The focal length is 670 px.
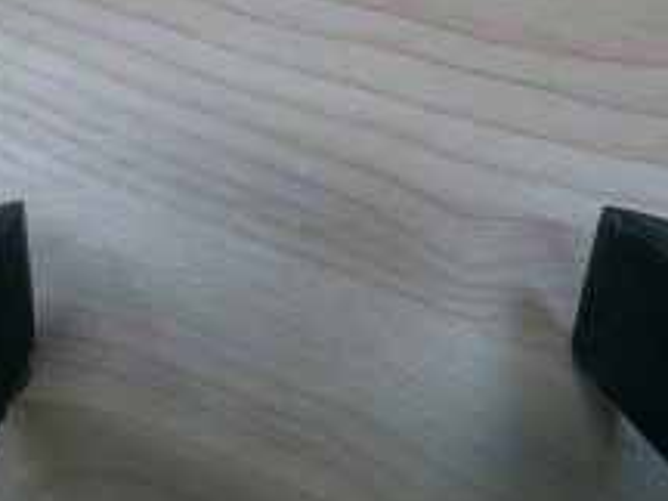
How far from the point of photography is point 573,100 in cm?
13.1

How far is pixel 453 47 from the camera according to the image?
0.435ft

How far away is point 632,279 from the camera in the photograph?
0.086m

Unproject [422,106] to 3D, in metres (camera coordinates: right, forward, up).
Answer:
(0.016, 0.126, 0.027)

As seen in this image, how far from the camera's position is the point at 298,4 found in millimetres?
133

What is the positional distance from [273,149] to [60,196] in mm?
38

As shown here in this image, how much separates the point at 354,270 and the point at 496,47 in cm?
5.6

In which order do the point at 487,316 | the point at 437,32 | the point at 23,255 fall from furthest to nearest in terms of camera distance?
the point at 437,32 → the point at 487,316 → the point at 23,255

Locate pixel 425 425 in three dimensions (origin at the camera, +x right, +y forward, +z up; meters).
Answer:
(0.013, 0.103, -0.025)

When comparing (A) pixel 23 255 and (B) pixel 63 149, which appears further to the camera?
(B) pixel 63 149

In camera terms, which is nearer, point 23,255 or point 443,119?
point 23,255

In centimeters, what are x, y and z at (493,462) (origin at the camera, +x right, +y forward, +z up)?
(2.2, 10.2, -3.0)

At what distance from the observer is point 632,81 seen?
13.4cm

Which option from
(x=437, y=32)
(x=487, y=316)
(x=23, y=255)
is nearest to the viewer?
(x=23, y=255)

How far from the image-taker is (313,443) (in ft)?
0.327

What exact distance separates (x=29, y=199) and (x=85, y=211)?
10 mm

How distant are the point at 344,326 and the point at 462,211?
0.029 meters

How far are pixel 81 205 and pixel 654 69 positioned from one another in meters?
0.110

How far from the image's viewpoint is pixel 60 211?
10.9 cm

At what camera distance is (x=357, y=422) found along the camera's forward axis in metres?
0.102

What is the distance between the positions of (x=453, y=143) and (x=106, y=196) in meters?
0.062

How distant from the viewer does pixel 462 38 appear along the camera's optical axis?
0.439 feet

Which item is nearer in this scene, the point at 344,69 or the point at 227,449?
the point at 227,449
